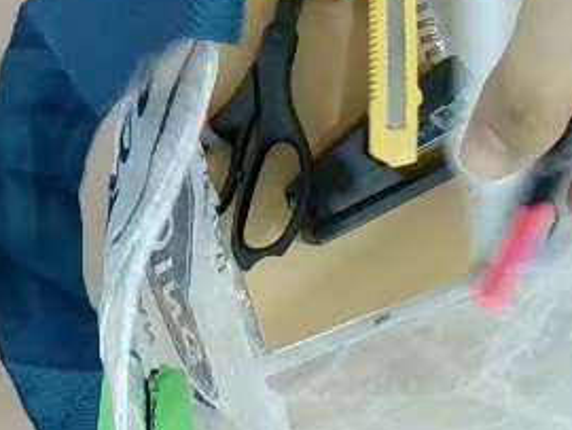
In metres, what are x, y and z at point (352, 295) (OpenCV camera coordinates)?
(0.037, 0.044, 0.419)

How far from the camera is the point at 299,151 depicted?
1.186 ft

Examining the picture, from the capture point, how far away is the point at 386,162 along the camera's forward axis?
1.181 feet

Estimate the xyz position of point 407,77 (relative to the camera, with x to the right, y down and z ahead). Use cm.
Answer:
(5.8, -6.3, 35.2)

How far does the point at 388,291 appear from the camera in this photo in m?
0.425

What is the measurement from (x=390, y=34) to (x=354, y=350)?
16.9cm

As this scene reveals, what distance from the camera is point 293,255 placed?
40.6 centimetres

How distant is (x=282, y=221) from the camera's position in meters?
0.372

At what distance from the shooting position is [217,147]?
0.369 metres

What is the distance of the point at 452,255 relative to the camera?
435 mm

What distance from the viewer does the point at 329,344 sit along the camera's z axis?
413 millimetres

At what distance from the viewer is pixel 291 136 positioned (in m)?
0.361

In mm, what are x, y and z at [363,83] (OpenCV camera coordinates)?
(40, -66, 384)
